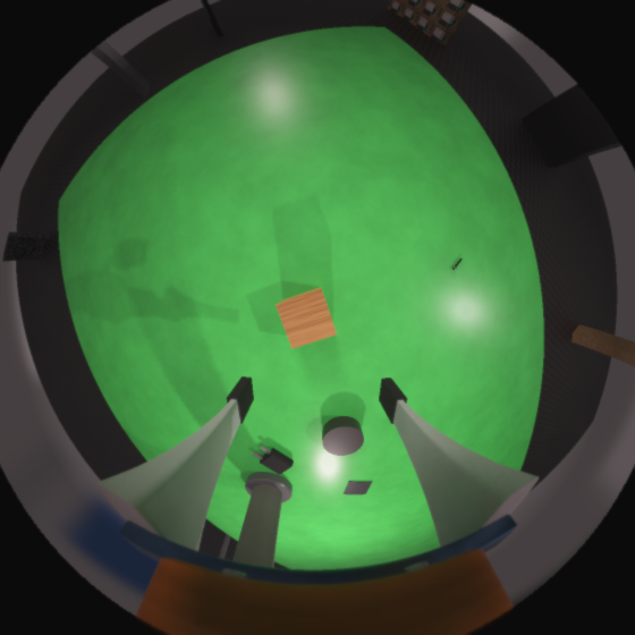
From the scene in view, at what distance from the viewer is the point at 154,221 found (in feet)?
0.782

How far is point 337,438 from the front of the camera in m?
0.267

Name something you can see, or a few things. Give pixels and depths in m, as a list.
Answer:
- tile [357, 487]: 0.318 m
- cap [343, 435]: 0.267 m
- block [306, 318]: 0.214 m
- plug [274, 459]: 0.285 m

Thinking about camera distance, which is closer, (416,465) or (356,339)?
(416,465)

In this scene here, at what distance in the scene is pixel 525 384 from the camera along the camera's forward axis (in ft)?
0.939

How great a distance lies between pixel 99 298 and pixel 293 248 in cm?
38.2

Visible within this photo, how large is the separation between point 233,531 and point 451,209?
35.30 inches

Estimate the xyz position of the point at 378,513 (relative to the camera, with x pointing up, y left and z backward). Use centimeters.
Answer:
(-45.3, -14.0, -34.5)

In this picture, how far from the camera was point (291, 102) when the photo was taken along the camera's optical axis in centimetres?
20.6

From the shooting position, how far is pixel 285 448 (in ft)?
0.989

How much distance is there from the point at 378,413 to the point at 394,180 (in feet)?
1.054

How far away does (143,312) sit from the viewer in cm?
26.3

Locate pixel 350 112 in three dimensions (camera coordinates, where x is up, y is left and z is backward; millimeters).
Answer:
(291, -48, -209)

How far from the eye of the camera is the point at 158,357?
27.6cm

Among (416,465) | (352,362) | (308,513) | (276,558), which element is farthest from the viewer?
(276,558)

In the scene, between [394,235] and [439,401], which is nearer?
[394,235]

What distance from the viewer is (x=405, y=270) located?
0.826 feet

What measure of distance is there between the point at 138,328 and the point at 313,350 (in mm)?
284
